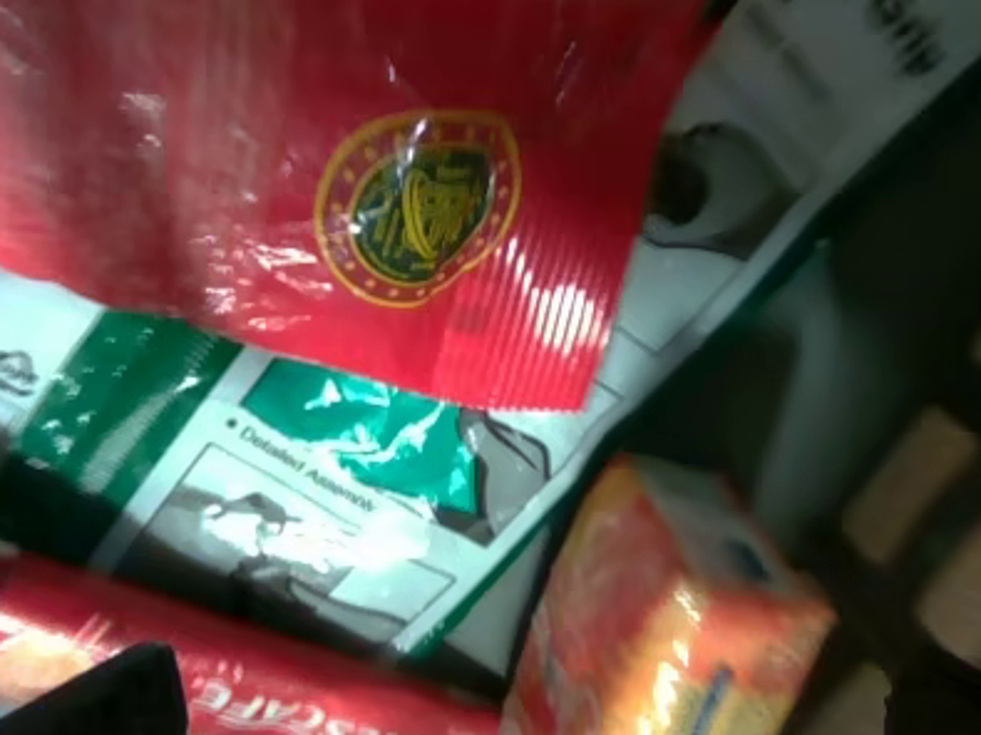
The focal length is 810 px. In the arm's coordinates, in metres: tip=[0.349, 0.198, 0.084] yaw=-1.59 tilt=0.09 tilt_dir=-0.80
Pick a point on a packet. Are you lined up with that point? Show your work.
Packet: pixel (681, 626)
Where the gripper would land: (506, 488)
Error right in the picture ≈ 0.021 m
Error up in the picture ≈ 0.002 m
Picture right, in the arm's axes = (cos(yaw), sin(yaw)) = (cos(-1.59), sin(-1.59)) = (-0.019, -1.000)
Picture up, in the arm's axes = (-sin(yaw), cos(yaw)) = (1.000, -0.019)
Move = error right × picture right + error up × picture up = 0.021 × (-0.019, -1.000) + 0.002 × (1.000, -0.019) = (0.002, -0.021) m
Target = tip + move = (0.349, 0.198) + (0.002, -0.021) = (0.351, 0.177) m
Distance to move = √(0.002² + (-0.021)²) = 0.021 m
Lined up (within 0.02 m)? 0.021 ≥ 0.02, so no
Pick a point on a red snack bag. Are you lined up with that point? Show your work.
Red snack bag: pixel (306, 150)
Where the gripper would land: (506, 488)
Error right in the picture ≈ -0.024 m
Error up in the picture ≈ 0.059 m
Picture right, in the arm's axes = (cos(yaw), sin(yaw)) = (cos(-1.59), sin(-1.59)) = (-0.019, -1.000)
Picture up, in the arm's axes = (-sin(yaw), cos(yaw)) = (1.000, -0.019)
Move = error right × picture right + error up × picture up = -0.024 × (-0.019, -1.000) + 0.059 × (1.000, -0.019) = (0.059, 0.023) m
Target = tip + move = (0.349, 0.198) + (0.059, 0.023) = (0.408, 0.221) m
Distance to move = √(0.059² + 0.023²) = 0.063 m
Lined up (within 0.02 m)? 0.063 ≥ 0.02, so no
